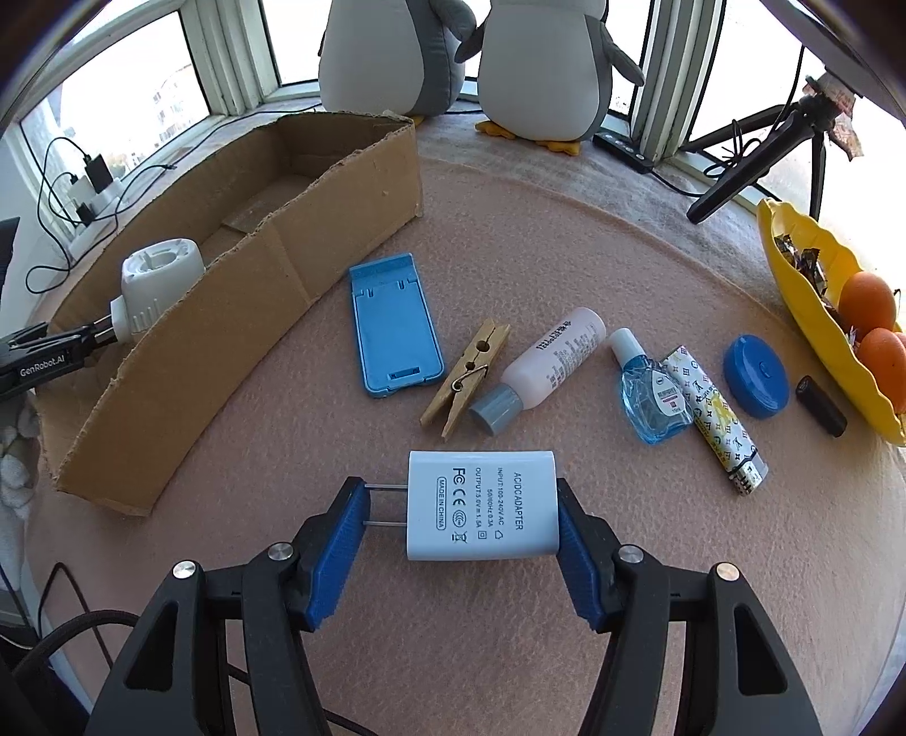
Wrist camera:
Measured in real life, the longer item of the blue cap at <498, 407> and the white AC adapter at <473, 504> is the white AC adapter.
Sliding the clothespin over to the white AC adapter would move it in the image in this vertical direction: down.
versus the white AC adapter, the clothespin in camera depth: farther
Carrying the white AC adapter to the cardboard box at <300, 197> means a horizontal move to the left in the frame.
